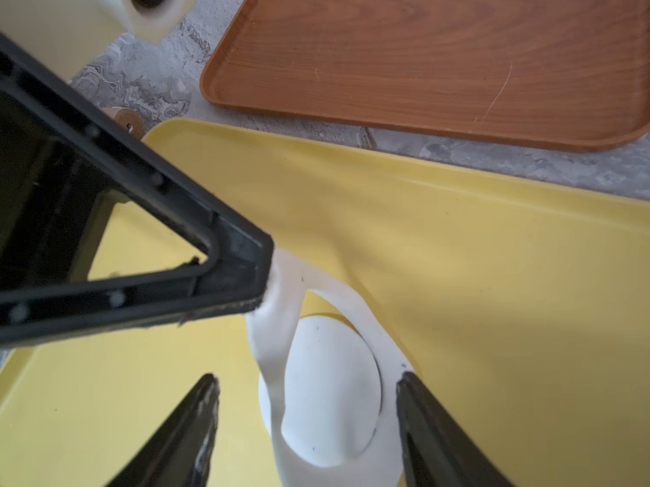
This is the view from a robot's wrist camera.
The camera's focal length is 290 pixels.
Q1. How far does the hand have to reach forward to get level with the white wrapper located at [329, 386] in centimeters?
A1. 3.5 cm.

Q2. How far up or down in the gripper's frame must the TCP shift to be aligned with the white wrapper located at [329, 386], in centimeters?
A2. Down: 4.6 cm.

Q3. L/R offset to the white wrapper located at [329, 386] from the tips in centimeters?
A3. Right: 0.9 cm.

